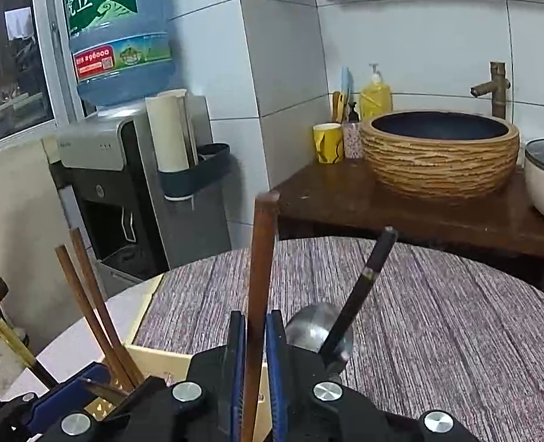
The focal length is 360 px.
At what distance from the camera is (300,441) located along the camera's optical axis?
7.0cm

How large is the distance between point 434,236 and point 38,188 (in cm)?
98.1

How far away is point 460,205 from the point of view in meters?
0.679

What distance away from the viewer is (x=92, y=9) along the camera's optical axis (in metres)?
0.638

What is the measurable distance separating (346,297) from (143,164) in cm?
52.5

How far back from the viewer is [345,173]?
93.7 cm

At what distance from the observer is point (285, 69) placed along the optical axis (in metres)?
0.900

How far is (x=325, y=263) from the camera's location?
1.853 ft

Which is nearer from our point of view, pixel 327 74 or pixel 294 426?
pixel 294 426

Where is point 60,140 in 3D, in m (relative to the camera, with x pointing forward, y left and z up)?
(0.825, 0.561, 0.218)

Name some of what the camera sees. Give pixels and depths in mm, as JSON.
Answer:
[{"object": "striped table runner", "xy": [459, 321], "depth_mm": 401}]

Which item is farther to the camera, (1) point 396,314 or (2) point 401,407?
(1) point 396,314

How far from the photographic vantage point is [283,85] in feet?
2.955

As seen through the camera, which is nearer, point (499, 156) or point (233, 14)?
point (499, 156)

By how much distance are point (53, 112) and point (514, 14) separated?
1.332 meters

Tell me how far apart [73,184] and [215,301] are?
2.136 feet

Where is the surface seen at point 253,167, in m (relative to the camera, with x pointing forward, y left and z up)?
(0.912, 0.047, 0.137)

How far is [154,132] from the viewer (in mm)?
722
